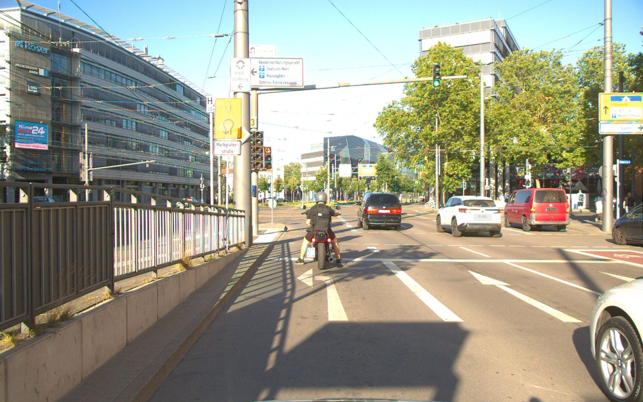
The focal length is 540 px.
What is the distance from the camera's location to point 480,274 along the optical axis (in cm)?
1075

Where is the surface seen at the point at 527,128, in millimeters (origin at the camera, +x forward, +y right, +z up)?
(68183, 25318, 8354)

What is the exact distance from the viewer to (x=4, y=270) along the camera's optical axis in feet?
10.6

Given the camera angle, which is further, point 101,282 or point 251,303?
point 251,303

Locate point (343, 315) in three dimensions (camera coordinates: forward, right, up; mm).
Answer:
(6973, 214, -1450)

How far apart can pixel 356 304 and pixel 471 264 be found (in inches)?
212

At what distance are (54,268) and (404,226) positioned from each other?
940 inches

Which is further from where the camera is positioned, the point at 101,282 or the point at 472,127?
the point at 472,127

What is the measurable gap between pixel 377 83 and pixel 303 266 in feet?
35.8

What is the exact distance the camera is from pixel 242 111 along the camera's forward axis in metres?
11.9

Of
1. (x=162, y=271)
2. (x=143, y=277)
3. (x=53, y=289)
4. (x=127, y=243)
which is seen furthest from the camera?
(x=162, y=271)

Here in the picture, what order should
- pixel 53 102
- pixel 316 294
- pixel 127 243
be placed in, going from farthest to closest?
pixel 53 102 > pixel 316 294 > pixel 127 243

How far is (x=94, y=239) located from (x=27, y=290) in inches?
45.5

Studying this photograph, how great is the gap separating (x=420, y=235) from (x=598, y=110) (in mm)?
10650

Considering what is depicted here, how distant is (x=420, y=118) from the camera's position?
68.3m

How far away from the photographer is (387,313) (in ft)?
23.5

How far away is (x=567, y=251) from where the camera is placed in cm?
1584

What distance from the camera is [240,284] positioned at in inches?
355

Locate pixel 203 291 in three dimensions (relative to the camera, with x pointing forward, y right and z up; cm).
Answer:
(789, -179, -131)

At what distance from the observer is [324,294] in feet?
27.7

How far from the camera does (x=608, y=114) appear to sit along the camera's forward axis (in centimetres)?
2484

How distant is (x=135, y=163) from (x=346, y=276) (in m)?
70.9

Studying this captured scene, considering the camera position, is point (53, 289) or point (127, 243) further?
point (127, 243)
